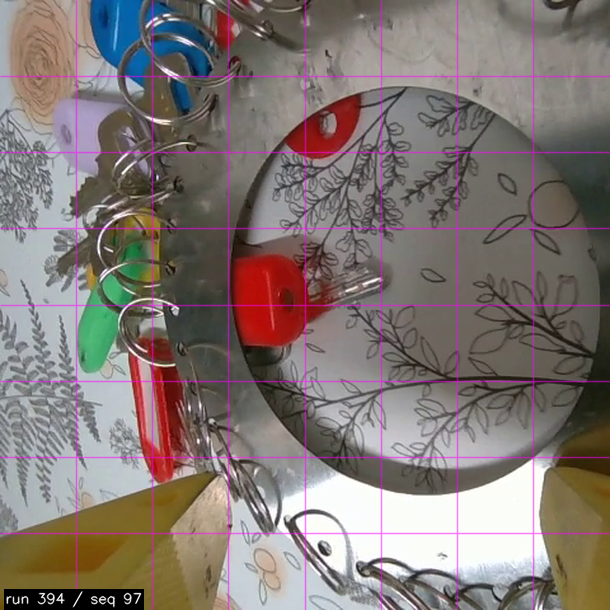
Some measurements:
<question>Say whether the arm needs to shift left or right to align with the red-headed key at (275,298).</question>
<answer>Pretty sure it's left.</answer>
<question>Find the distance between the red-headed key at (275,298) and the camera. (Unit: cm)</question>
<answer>11.6 cm or so.</answer>
